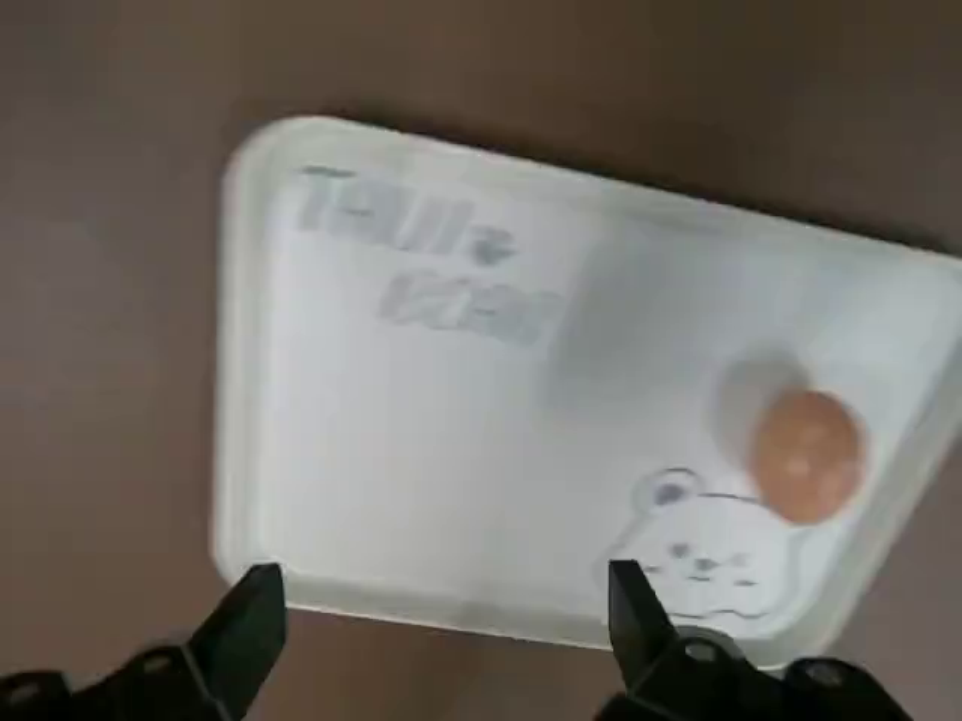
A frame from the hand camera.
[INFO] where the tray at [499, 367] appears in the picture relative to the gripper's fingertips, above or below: above
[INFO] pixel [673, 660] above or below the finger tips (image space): below
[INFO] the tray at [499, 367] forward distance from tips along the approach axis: 9.5 cm
